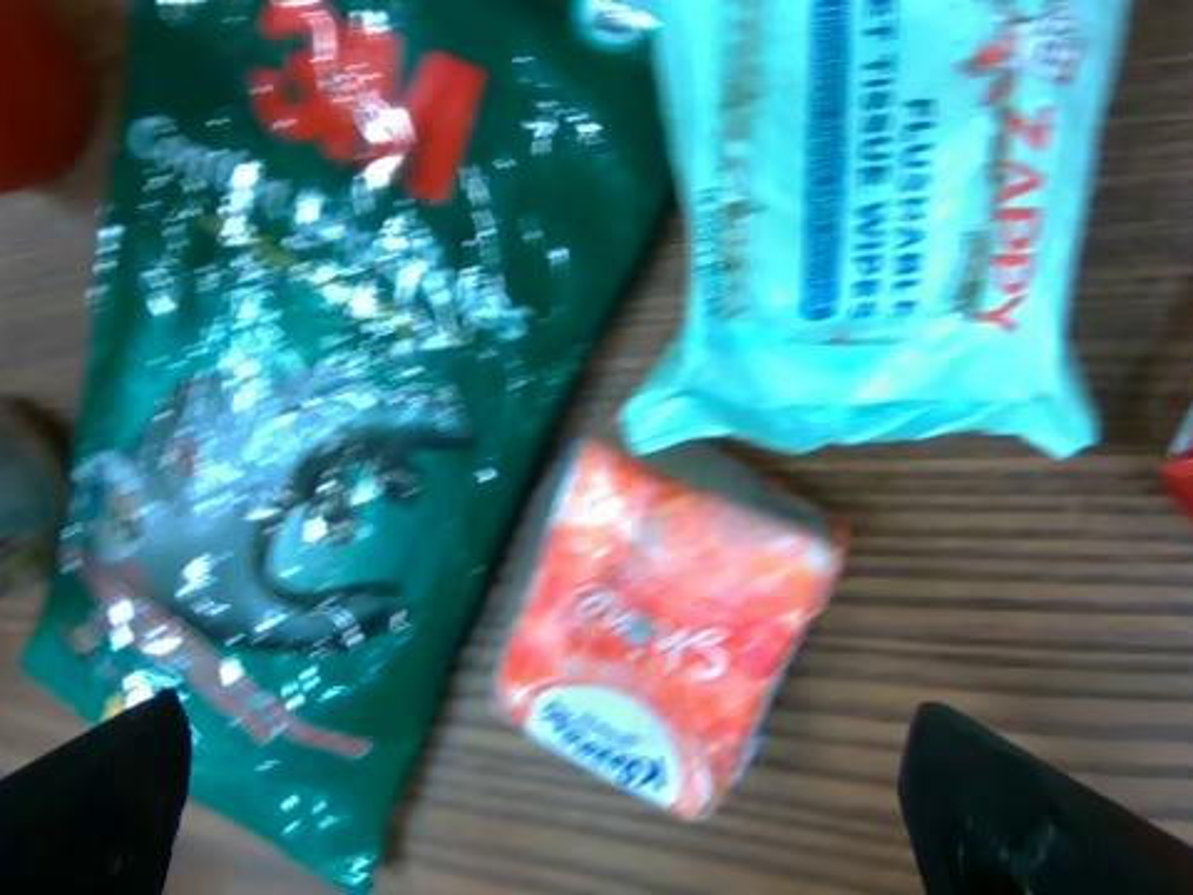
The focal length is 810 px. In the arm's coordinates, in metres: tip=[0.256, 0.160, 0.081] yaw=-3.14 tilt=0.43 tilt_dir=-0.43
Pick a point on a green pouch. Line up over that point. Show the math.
Green pouch: at (383, 212)
Going straight down, the gripper lands at: (677, 548)
Offset right in the image ≈ -0.073 m
Offset up in the image ≈ 0.063 m
Image right, in the arm's axes = (cos(yaw), sin(yaw)) = (cos(-3.14), sin(-3.14)) = (-1.000, -0.002)
Image up, in the arm's axes = (-sin(yaw), cos(yaw)) = (0.002, -1.000)
Move = offset right × image right + offset up × image up = -0.073 × (-1.000, -0.002) + 0.063 × (0.002, -1.000) = (0.073, -0.063) m
Goal = tip + move = (0.256, 0.160) + (0.073, -0.063) = (0.329, 0.097) m
Distance to move = √(0.073² + (-0.063)²) = 0.096 m
Lined up to begin with (within 0.02 m)? 0.096 ≥ 0.02, so no
